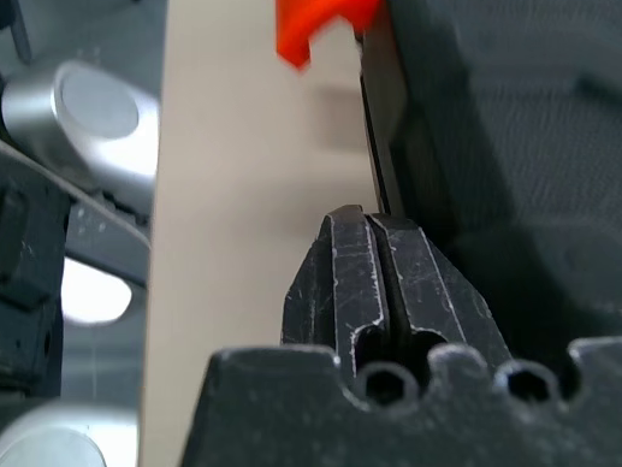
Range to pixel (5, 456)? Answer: about 23.3cm
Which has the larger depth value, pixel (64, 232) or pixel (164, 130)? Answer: pixel (64, 232)
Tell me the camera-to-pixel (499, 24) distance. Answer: about 10.0cm
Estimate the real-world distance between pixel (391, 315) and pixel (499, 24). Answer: about 7.2cm
